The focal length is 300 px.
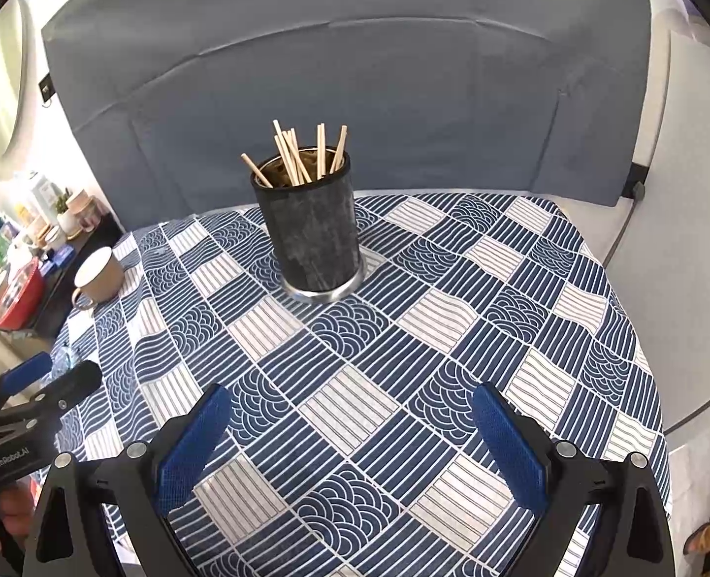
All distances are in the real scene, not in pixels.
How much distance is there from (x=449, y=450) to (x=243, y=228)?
47.6 centimetres

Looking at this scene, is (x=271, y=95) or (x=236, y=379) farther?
(x=271, y=95)

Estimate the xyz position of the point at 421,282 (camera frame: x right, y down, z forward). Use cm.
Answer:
(8.7, -0.8, 39.2)

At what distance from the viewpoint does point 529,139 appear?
16.54 inches

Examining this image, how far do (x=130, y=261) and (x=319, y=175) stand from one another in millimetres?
470

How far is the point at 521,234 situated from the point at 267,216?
1.286 feet

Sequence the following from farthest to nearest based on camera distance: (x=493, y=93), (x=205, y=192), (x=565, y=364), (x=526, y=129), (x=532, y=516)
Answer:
(x=205, y=192)
(x=526, y=129)
(x=493, y=93)
(x=565, y=364)
(x=532, y=516)

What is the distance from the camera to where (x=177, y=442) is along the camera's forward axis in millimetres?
65

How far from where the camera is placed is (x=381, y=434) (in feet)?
0.875

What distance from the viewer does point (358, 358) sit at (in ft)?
1.065

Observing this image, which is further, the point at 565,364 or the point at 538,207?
the point at 538,207

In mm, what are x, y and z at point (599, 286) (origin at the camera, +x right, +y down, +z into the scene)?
(366, -7, 344)

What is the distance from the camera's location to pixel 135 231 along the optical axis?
0.580 metres

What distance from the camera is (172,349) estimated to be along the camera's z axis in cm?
35.3

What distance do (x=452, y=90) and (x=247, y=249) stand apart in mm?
419

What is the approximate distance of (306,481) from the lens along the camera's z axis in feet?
0.785

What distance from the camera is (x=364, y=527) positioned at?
0.676 feet
